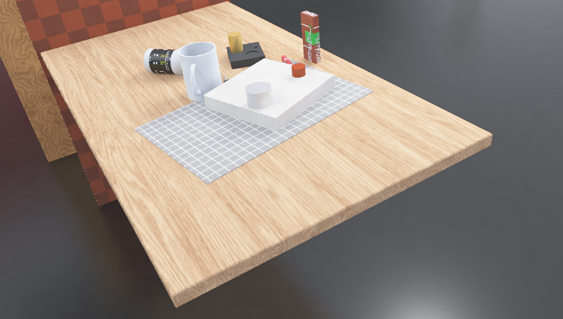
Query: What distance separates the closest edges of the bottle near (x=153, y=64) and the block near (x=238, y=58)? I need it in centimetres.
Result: 8 centimeters
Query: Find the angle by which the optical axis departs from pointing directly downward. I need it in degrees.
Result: 55 deg
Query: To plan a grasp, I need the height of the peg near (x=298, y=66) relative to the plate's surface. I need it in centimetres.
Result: 2 centimeters
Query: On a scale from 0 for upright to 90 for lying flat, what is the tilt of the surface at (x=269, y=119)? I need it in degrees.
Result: 1 deg
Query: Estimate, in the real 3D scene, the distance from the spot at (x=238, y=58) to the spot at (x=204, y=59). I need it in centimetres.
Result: 20 centimeters
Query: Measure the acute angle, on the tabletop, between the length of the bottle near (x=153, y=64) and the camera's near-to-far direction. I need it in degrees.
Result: 68 deg
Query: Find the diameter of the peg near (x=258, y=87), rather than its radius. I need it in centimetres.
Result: 5 centimeters
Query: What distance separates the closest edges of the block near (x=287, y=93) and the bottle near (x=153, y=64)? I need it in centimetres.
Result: 14 centimeters
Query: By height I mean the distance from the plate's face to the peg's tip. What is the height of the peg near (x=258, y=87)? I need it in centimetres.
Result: 4 centimeters
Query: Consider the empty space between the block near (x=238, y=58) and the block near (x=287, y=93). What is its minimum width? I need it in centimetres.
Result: 4 centimeters
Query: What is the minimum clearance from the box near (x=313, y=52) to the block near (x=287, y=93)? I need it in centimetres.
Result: 9 centimeters
